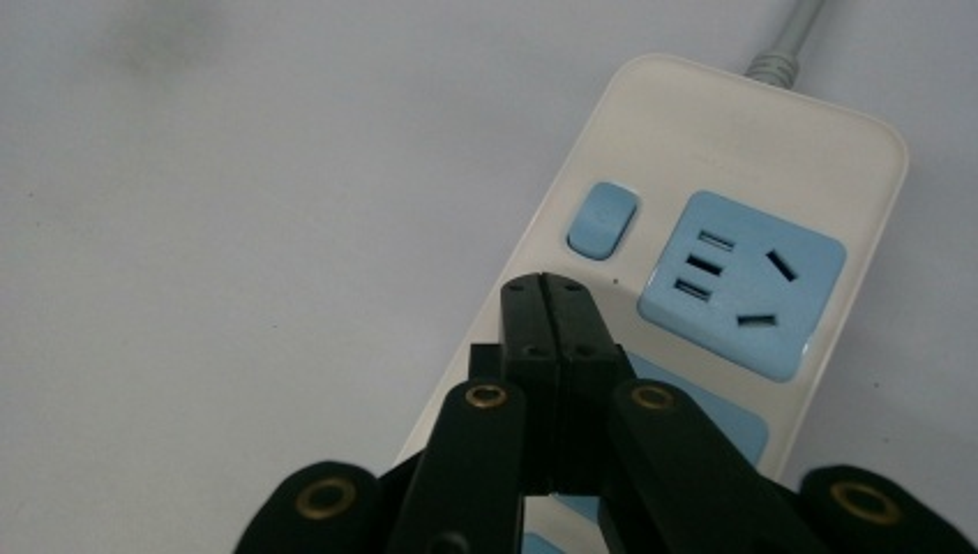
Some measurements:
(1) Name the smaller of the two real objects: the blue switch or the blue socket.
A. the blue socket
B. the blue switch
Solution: B.
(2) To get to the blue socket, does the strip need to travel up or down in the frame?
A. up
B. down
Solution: B.
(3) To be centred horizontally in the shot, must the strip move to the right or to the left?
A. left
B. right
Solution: A.
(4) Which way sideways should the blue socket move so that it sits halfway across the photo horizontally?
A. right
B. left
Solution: B.
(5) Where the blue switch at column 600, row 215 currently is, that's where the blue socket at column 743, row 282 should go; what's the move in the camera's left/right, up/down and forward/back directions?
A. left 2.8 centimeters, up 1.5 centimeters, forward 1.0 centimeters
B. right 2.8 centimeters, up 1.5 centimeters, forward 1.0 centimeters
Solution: A.
